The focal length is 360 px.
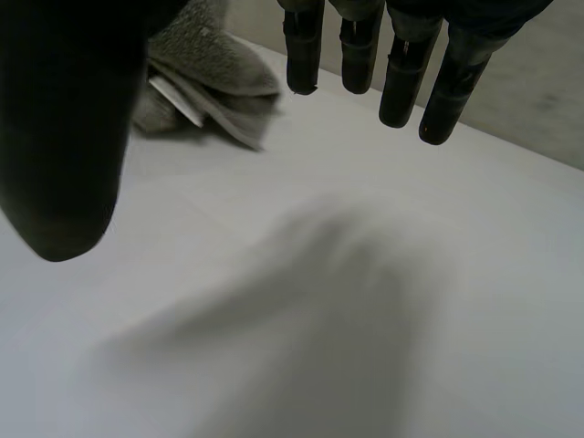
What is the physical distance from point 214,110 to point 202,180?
10.2 centimetres

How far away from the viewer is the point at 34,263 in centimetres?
24.5

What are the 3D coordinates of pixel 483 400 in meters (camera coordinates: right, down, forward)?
(0.122, 0.115, 0.223)

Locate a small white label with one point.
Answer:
(178, 99)

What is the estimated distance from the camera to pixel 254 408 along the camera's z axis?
199 mm

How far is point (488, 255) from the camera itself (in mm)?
326

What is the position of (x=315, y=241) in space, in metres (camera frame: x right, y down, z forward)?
(0.022, 0.021, 0.305)

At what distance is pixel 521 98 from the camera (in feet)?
1.796

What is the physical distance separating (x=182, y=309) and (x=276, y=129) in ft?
0.881

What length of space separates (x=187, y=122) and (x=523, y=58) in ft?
1.634

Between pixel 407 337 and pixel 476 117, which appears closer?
pixel 407 337

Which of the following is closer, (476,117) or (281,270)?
(281,270)

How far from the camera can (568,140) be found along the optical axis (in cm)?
52.7

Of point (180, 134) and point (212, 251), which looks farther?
point (180, 134)

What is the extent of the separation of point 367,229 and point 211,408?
0.650 ft

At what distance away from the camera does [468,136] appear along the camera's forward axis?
0.540 meters

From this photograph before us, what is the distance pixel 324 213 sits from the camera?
33.3 cm

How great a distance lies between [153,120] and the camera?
0.393 metres
